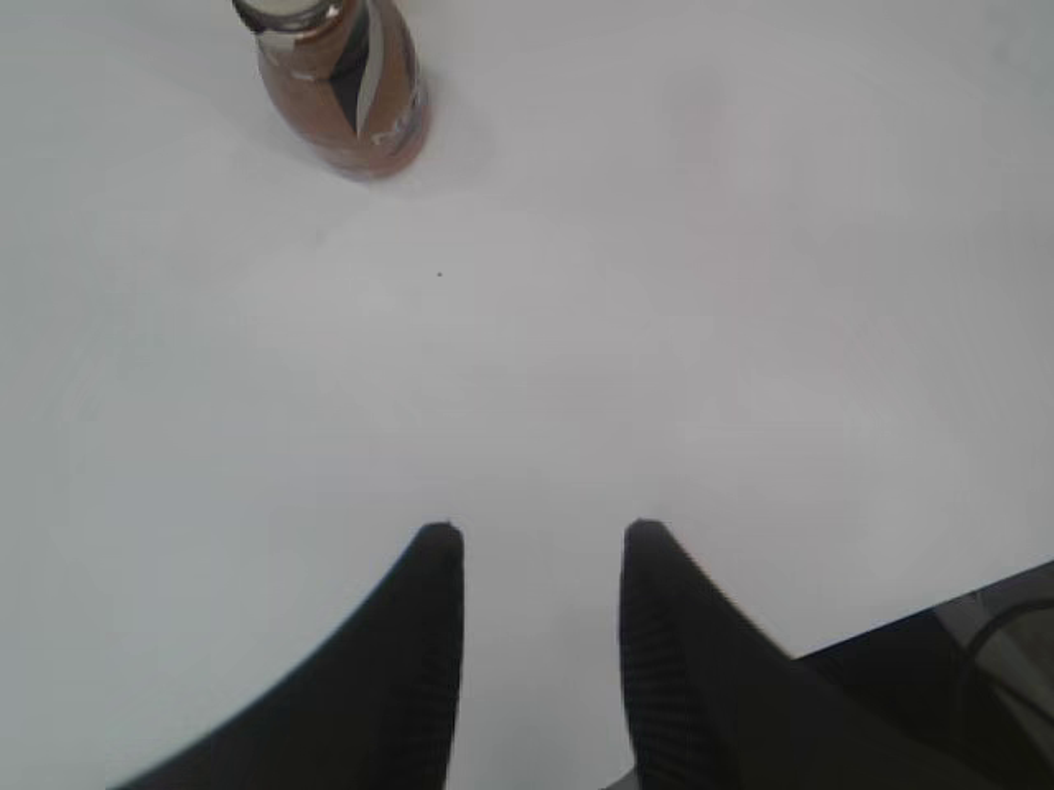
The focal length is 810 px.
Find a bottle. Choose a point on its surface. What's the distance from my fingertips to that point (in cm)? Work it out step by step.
Where the fingertips would meet: pixel (544, 581), depth ≈ 12.0 cm
Bottle: pixel (338, 58), depth ≈ 25.8 cm
Ahead = object depth - fingertip depth = 25.8 - 12.0 = 13.8 cm
Right of the fingertips ≈ -6.3 cm
Down from the fingertips ≈ -13.0 cm
Distance = √(ahead² + right² + down²) = √(13.8² + (-6.3)² + (-13.0)²) = 20.0 cm
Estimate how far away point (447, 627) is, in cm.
10.2
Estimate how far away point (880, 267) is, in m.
0.388
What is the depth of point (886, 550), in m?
0.393
